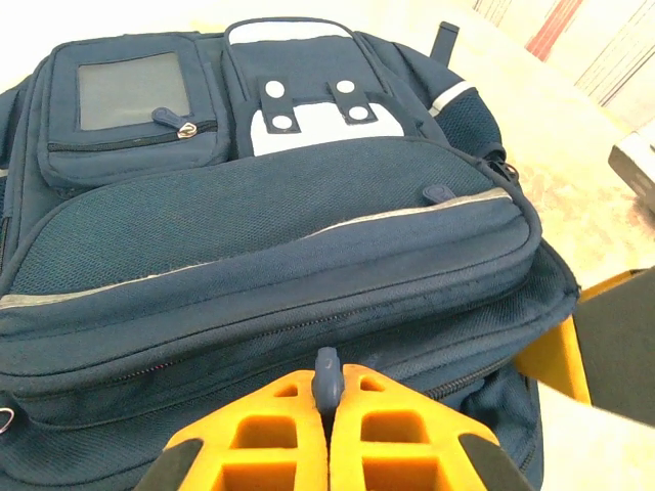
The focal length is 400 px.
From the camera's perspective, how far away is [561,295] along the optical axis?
0.531ft

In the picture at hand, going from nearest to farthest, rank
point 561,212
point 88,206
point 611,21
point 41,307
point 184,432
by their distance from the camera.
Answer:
point 184,432 < point 41,307 < point 88,206 < point 561,212 < point 611,21

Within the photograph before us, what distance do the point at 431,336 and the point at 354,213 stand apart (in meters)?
0.065

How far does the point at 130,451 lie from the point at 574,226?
1.334ft

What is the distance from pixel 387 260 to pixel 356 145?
3.45 inches

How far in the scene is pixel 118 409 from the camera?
0.148 metres

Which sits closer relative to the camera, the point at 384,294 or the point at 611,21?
the point at 384,294

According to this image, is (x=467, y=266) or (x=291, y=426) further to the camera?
(x=467, y=266)

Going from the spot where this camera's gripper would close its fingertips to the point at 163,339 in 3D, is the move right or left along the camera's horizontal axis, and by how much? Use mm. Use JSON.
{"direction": "left", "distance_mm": 56}

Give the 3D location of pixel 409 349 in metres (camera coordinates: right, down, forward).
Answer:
(0.034, 0.041, 0.155)

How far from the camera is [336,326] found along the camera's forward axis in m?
0.151

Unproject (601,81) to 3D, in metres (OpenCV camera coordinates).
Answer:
(0.372, -0.217, 0.528)

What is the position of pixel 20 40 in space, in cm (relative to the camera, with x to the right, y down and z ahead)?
(-31.2, -20.9, 40.8)

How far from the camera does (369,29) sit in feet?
1.597

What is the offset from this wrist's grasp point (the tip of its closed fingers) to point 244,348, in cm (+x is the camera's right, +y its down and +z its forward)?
(-3.0, 0.4, 5.2)

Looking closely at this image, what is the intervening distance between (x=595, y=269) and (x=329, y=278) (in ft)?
1.074

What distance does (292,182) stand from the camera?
200mm

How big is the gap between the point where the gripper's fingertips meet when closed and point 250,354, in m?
0.060

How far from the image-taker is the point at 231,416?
7.0 centimetres

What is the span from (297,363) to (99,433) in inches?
3.16

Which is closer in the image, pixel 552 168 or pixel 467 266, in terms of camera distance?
pixel 467 266

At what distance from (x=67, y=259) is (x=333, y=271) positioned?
114 mm

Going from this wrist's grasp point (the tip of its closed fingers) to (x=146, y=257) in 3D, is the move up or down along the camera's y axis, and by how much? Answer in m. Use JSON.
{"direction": "up", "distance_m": 0.028}

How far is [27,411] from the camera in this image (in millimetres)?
142

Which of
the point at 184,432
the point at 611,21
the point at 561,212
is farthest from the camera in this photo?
the point at 611,21

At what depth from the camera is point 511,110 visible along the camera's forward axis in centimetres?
45.2

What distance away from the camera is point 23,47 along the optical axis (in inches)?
15.81
